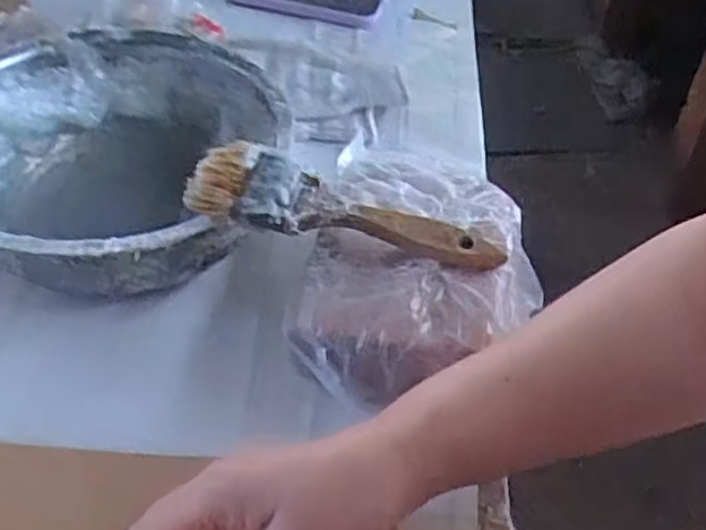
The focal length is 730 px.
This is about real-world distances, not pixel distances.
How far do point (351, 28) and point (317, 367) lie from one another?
0.428m

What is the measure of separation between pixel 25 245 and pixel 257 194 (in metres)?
0.121

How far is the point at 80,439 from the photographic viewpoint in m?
0.415

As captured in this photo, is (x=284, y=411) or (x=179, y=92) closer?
(x=284, y=411)

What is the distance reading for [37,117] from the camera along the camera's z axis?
0.540 meters

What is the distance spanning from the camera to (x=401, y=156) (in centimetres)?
50.2

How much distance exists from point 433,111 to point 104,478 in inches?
15.80

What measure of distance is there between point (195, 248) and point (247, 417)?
10.4 cm

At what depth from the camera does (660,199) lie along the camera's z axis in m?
1.463

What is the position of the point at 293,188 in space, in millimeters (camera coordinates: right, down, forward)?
(-32, -42, 411)

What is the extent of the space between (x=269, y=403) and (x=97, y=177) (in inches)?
9.64

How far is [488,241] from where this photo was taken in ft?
1.379

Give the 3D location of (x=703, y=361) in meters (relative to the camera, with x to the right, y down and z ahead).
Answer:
(0.164, 0.045, 0.328)

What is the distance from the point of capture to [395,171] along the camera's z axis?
480 mm

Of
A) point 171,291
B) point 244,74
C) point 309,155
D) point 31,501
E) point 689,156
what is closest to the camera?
point 31,501

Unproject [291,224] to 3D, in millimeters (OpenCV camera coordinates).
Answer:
(-32, -21, 400)

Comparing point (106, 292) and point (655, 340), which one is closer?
point (655, 340)

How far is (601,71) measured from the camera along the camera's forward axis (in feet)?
6.307

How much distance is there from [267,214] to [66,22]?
0.347m

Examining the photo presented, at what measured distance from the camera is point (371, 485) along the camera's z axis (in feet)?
0.949

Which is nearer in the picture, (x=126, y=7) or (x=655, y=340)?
(x=655, y=340)

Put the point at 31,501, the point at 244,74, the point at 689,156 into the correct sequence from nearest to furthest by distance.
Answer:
1. the point at 31,501
2. the point at 244,74
3. the point at 689,156

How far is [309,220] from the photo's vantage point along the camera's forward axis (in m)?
0.406
